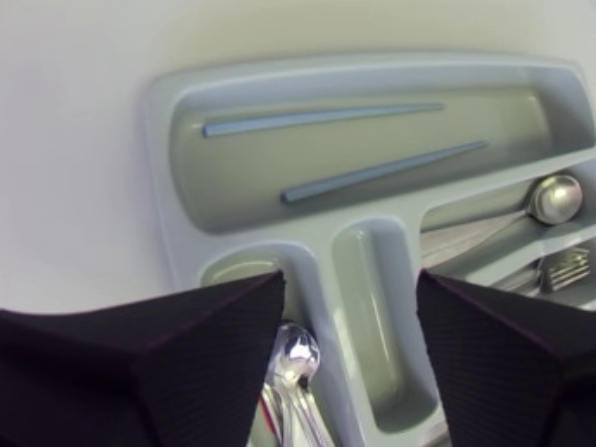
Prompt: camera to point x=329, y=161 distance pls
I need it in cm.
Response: Around 24.0 cm.

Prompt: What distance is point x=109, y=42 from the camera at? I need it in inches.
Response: Roughly 7.8 in.

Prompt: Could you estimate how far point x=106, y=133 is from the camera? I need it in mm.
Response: Maybe 197 mm.

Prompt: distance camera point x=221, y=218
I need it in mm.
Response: Around 215 mm.

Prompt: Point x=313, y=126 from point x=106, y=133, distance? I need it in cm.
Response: About 12.5 cm, straight-line.

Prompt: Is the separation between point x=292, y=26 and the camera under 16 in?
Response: Yes

